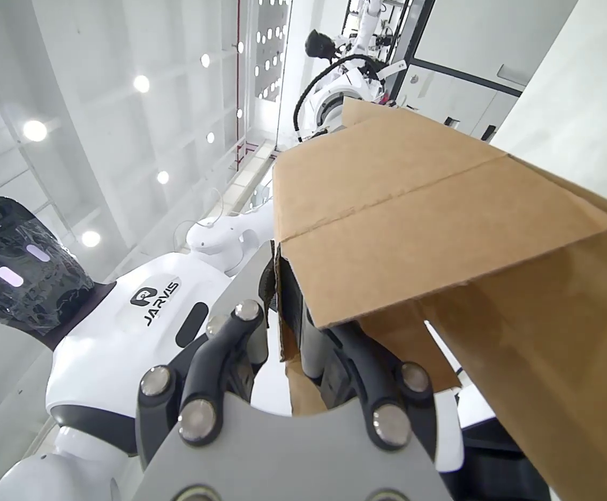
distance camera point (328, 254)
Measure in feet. 0.3 feet
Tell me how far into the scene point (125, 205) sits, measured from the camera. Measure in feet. 15.3 feet
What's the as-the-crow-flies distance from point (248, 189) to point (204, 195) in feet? 3.5 feet
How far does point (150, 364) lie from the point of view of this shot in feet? 1.0 feet
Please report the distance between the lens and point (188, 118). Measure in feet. 18.0 feet
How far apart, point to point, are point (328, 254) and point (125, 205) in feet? 18.7 feet
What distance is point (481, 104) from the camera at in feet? 2.5 feet
